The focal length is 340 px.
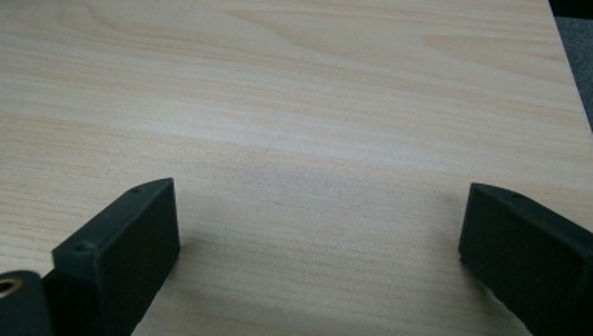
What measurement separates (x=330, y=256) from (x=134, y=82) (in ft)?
0.219

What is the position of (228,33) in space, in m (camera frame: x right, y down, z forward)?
(-0.020, -0.039, 0.097)

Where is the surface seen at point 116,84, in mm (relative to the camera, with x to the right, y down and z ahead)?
(-47, -22, 86)

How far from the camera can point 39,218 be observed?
6.7 centimetres

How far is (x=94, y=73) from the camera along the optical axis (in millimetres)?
88

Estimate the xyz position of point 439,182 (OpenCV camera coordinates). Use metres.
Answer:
(0.031, 0.003, 0.074)

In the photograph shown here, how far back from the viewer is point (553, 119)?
0.276ft

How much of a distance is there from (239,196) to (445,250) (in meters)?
0.043

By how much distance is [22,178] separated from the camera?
0.072 meters

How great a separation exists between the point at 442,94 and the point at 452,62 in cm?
1.3

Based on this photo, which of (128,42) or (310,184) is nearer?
(310,184)

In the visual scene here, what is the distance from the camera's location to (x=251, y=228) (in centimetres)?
6.8

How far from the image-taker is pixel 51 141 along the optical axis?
0.077 metres

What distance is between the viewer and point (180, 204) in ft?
0.230

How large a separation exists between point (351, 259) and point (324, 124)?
0.033 m

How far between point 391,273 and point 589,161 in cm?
5.5

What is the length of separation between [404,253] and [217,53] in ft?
0.231

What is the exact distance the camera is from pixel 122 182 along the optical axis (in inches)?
2.83

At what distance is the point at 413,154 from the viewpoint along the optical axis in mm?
78

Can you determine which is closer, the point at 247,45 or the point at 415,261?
the point at 415,261
